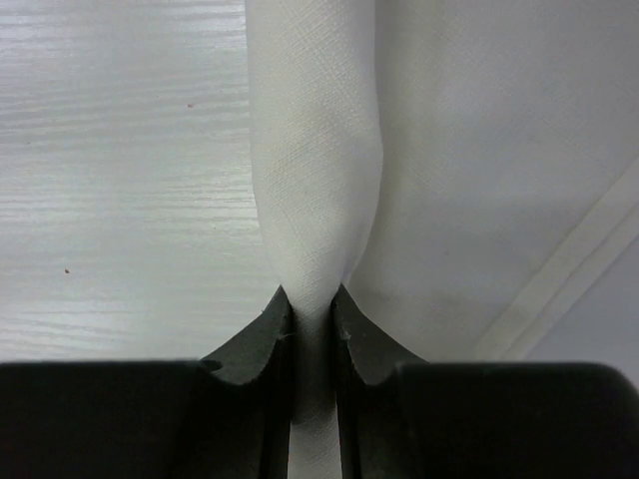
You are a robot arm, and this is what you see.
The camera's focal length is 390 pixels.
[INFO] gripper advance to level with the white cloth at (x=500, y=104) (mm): 36
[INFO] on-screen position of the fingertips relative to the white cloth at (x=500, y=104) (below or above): below
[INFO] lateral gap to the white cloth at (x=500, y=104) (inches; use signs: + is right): 2.5
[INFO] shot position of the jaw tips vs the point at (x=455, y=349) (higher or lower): higher
